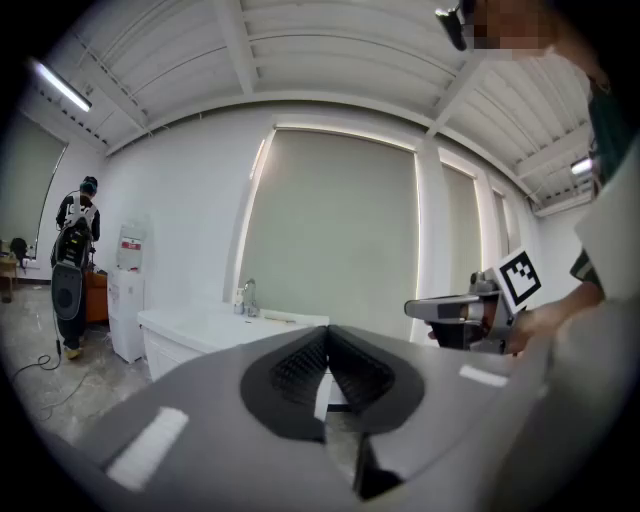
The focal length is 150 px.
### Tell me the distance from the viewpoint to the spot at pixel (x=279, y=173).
124.4 cm

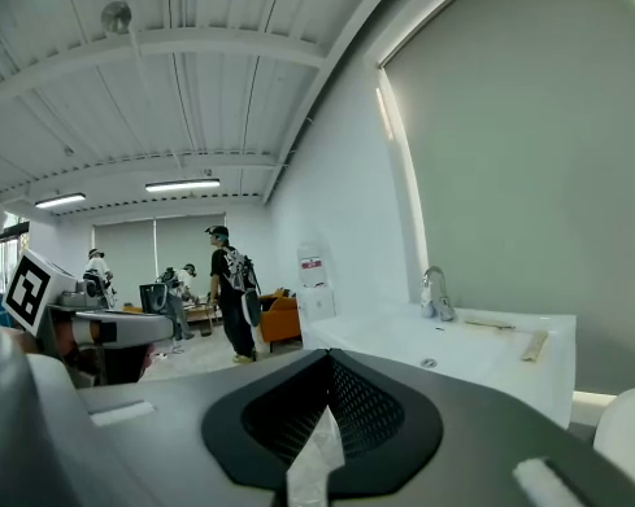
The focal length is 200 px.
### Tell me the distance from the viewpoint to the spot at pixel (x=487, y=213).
70.3 cm

